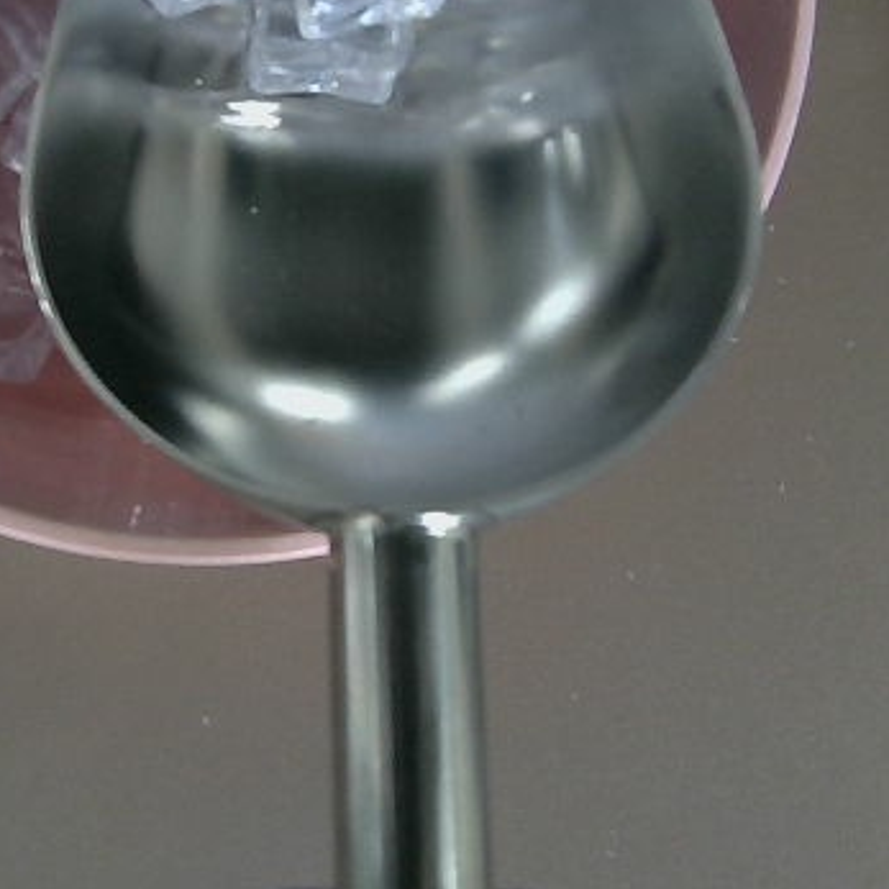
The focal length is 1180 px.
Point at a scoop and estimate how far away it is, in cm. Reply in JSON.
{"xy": [400, 316], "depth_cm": 14.6}
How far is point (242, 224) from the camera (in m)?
0.15
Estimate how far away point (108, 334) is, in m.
0.15
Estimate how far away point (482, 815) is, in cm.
11.8
